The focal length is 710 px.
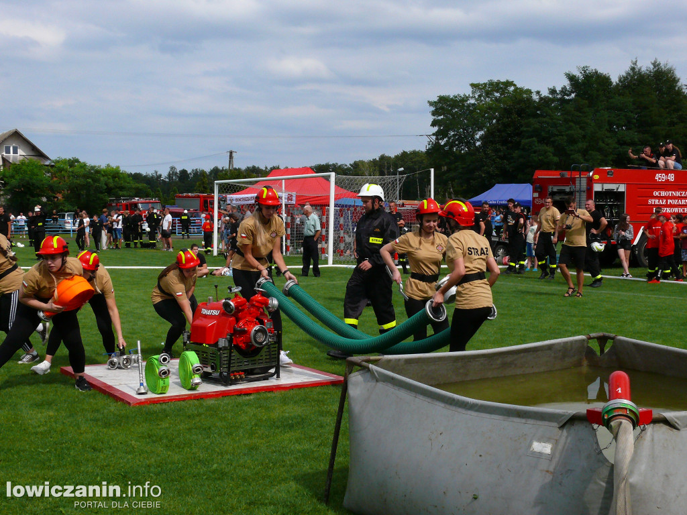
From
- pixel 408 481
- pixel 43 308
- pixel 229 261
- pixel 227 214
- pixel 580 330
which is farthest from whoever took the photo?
pixel 227 214

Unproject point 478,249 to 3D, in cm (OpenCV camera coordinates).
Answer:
(114, -7, 605)

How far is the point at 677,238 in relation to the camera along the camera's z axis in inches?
706

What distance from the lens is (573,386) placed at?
4965mm

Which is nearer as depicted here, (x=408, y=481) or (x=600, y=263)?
(x=408, y=481)

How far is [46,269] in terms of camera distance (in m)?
6.53

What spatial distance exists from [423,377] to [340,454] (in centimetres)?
96

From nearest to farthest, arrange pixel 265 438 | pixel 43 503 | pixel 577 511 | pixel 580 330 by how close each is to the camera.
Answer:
pixel 577 511, pixel 43 503, pixel 265 438, pixel 580 330

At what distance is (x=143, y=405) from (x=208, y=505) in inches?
92.4

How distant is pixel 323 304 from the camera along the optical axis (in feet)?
43.9

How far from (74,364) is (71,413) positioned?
82 centimetres

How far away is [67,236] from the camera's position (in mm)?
45781

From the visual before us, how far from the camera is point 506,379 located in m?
4.89

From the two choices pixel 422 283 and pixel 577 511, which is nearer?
pixel 577 511

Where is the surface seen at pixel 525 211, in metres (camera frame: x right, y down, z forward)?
(9.65, -2.43, 37.84)

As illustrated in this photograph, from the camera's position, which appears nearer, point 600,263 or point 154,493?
point 154,493

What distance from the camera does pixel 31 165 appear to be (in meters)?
63.7

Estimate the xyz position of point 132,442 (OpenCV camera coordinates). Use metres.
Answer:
(-1.55, 1.36, 5.25)

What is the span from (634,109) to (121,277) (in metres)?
52.5

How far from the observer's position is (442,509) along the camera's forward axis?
131 inches

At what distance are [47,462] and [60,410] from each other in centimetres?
140

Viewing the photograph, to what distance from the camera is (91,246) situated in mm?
35969

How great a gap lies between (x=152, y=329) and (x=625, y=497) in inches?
341
